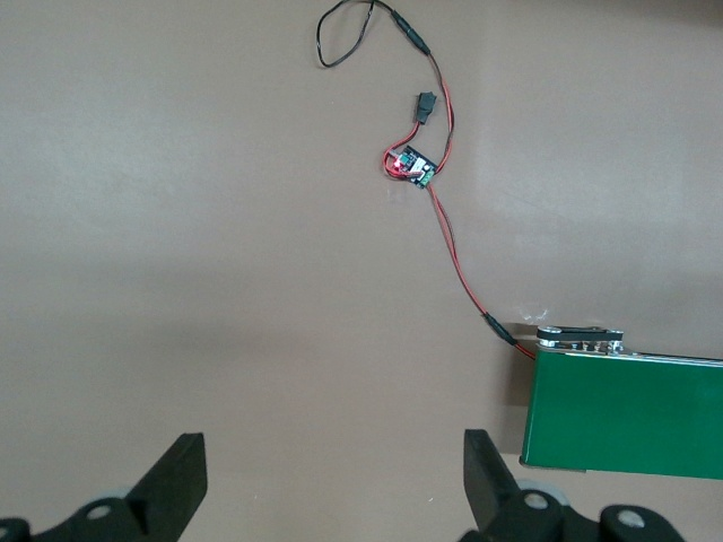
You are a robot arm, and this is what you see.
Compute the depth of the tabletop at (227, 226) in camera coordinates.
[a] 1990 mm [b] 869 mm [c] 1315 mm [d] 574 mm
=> [d] 574 mm
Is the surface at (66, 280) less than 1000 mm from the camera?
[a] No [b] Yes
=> [b] Yes
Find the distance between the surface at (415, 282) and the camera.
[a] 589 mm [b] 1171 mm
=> [a] 589 mm
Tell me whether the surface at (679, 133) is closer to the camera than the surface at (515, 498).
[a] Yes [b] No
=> [b] No
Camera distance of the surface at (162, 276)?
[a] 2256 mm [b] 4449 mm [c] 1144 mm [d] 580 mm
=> [d] 580 mm
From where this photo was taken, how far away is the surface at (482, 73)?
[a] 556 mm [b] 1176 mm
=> [a] 556 mm
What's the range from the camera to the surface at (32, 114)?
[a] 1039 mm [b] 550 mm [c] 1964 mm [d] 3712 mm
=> [b] 550 mm
